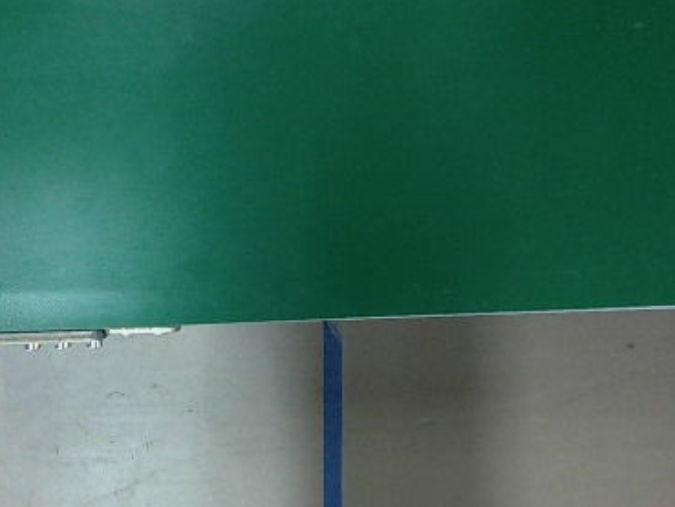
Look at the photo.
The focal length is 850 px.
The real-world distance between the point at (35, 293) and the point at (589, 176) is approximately 251 mm.
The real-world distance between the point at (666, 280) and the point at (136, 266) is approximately 237 mm.
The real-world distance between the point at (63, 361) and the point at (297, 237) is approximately 157 mm.
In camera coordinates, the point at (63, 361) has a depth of 441 mm.
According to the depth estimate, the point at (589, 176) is 386 mm from the camera.
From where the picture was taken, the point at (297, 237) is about 377 mm away.
